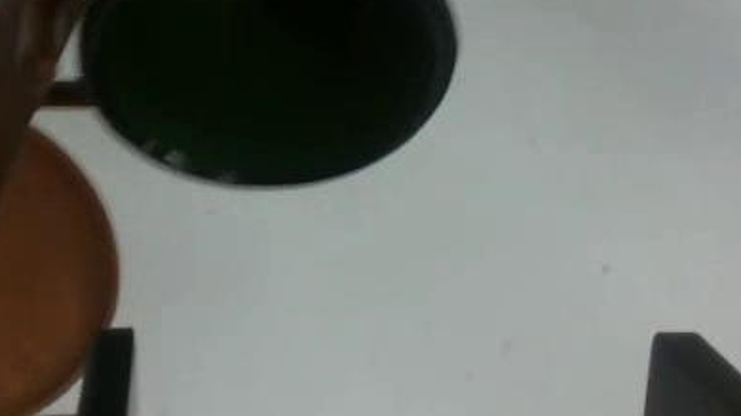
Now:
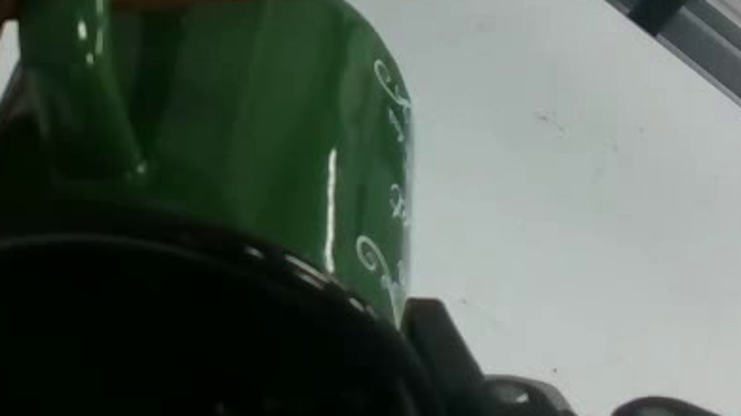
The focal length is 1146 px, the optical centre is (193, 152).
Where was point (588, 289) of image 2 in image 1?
[565, 75]
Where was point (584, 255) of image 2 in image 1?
[564, 47]
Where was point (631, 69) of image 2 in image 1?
out of view
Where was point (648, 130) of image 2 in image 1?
out of view
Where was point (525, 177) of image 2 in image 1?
out of view
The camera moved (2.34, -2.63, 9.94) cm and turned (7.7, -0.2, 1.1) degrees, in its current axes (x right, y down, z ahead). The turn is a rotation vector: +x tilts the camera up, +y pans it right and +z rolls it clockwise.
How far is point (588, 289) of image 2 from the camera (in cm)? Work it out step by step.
Same point in image 1: (565, 75)
Lens distortion: small
Without the rotation = (565, 75) rotated by (-7.7, 0.2, -1.1) degrees = (569, 222)
Parallax in y = 222 − 289 = -67 px
Pixels from centre = 222 − 152 = 70 px
Depth = (focal length × move down − pixels from centre × move ahead) ÷ parallax = (1146 × (-2.63) − 70 × 9.94) ÷ (-67) = (-3013.98 − 695.8) ÷ (-67) = -3709.78 ÷ (-67) = 55.4 cm
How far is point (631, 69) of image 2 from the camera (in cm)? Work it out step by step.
Same point in image 1: out of view, so can't triangulate
Estimated depth ≈ 69.4 cm
